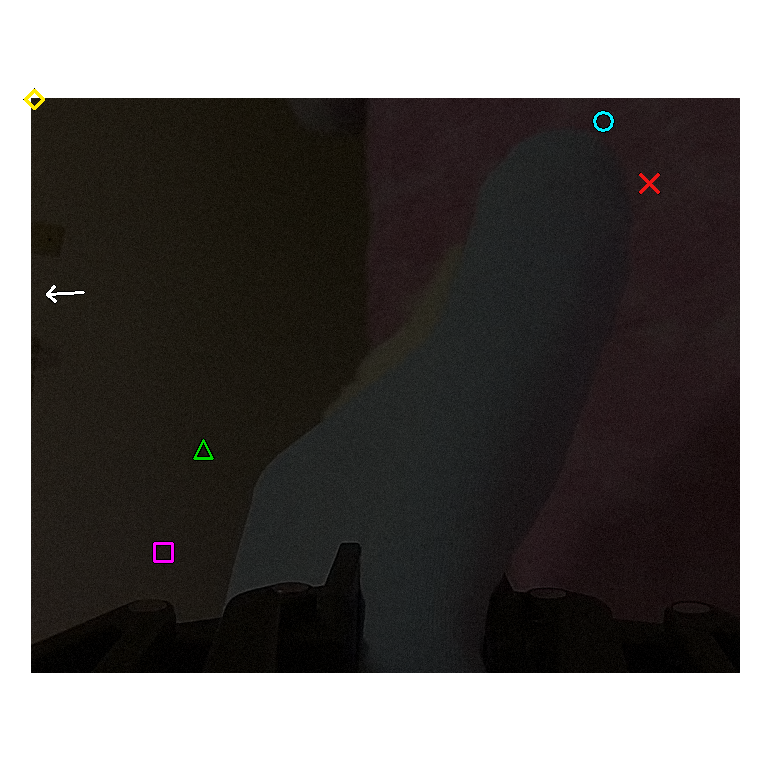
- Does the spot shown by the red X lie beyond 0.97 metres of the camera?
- No.
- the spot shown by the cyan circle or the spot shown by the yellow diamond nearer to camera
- The spot shown by the cyan circle.
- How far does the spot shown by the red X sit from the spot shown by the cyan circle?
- About 0.08 metres.
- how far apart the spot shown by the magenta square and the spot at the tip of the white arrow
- About 0.69 metres.
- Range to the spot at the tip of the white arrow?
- About 1.46 metres.
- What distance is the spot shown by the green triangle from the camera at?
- About 1.54 metres.
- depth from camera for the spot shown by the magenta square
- About 1.43 metres.
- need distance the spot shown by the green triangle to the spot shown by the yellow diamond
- About 1.13 metres.
